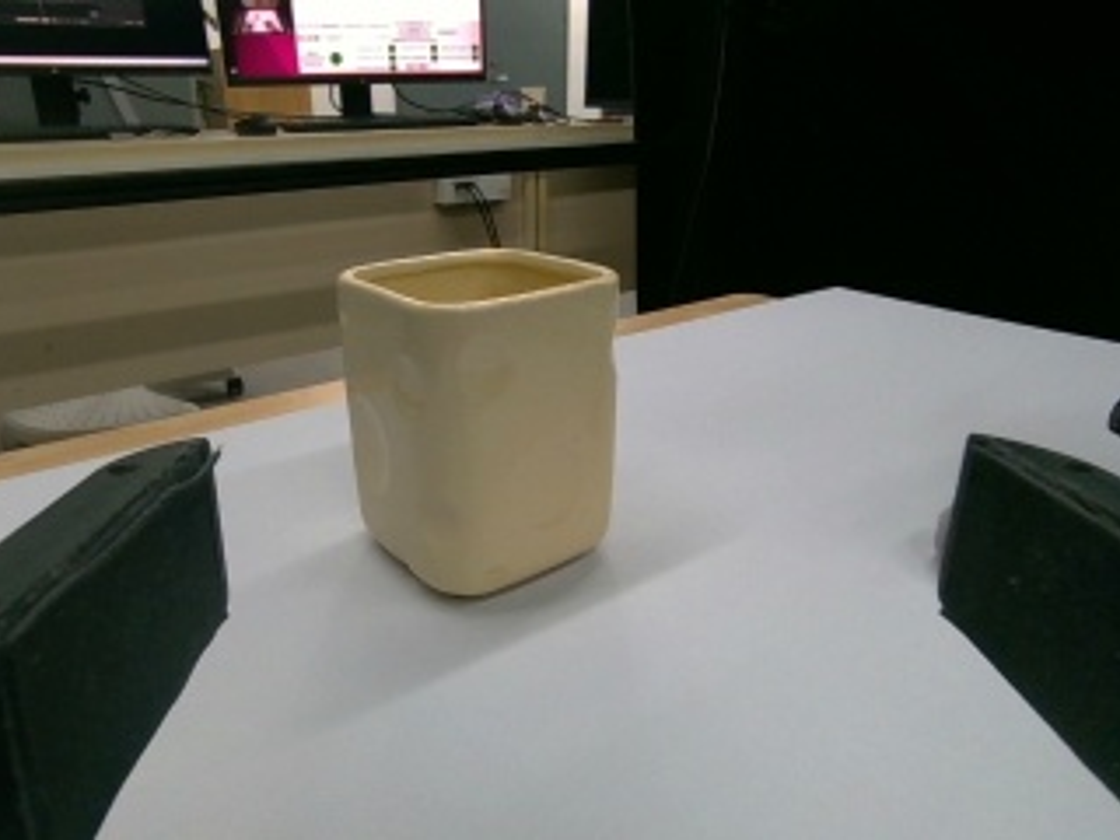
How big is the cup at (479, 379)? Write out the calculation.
Real span ≈ 13.7 cm
Edge pixels: (479, 250), (479, 593)
Span in pixels = 593 - 250 = 343 px
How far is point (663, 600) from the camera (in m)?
0.273
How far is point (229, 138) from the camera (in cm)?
138.7
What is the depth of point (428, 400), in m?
0.238
